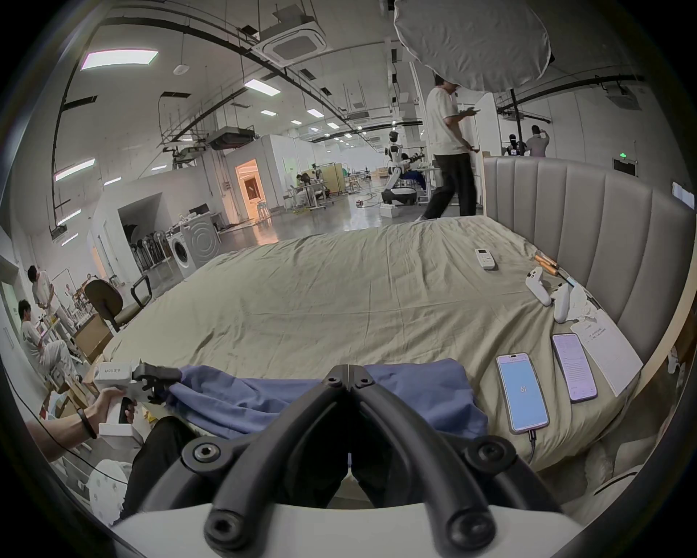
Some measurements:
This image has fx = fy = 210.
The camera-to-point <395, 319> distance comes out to 18.1 inches.
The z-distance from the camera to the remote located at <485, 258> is 22.8 inches.
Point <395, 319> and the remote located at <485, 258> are 15.6 inches apart.
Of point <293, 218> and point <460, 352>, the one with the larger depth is point <293, 218>.
